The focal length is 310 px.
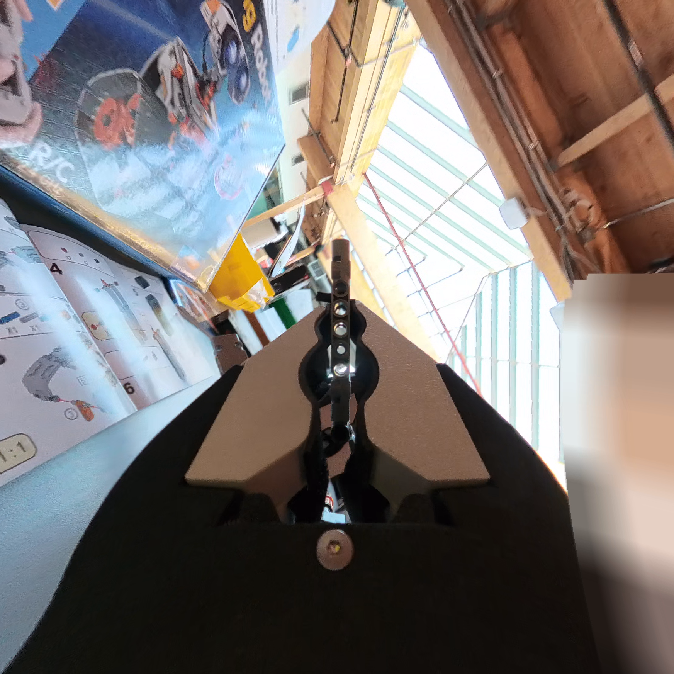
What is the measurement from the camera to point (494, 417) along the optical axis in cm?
7.7

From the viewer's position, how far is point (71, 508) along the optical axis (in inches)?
5.00

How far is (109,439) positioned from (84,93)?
0.567 feet

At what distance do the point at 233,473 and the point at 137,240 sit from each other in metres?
0.231

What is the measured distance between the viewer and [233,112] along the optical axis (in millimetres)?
268

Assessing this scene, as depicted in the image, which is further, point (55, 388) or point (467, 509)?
point (55, 388)

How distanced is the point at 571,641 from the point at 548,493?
2.5 centimetres

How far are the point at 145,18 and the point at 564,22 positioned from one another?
3295 mm

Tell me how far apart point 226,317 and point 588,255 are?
3.069 m

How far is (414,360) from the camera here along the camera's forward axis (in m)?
0.097

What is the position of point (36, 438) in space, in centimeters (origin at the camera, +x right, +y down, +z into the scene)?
(-10.7, 3.6, 11.5)

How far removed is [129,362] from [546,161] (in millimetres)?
3187

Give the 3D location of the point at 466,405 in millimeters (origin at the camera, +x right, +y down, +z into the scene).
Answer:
(34, 18, 80)

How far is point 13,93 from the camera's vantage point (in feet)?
0.428

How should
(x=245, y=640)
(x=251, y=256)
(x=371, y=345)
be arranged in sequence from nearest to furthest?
(x=245, y=640)
(x=371, y=345)
(x=251, y=256)

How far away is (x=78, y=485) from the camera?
0.443 ft

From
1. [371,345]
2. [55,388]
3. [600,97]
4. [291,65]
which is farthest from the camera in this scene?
[291,65]

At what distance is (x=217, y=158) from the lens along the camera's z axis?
27.7 cm

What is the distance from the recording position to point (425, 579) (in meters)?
0.047

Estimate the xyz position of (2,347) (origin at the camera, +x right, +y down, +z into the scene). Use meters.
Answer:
(-0.124, 0.004, 0.119)

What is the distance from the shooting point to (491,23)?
93.95 inches

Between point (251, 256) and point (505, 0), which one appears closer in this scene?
point (251, 256)

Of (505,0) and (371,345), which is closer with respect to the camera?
(371,345)
